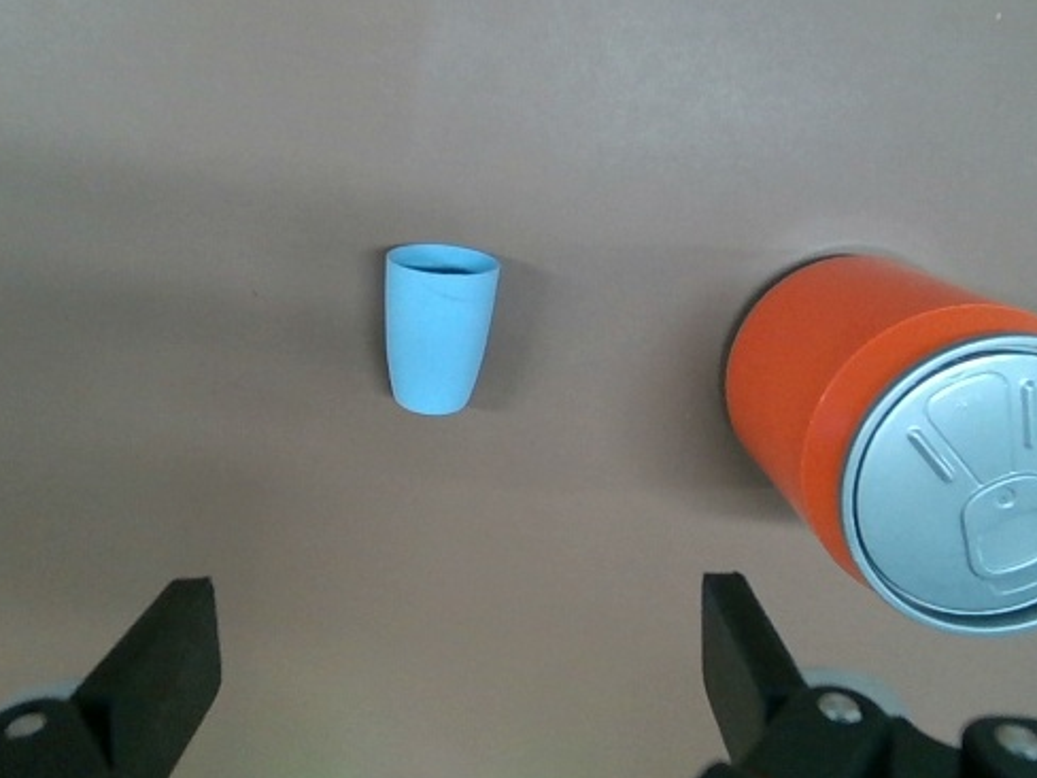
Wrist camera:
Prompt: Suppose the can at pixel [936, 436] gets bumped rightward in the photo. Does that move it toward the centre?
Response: no

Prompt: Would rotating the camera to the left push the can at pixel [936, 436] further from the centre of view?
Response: yes

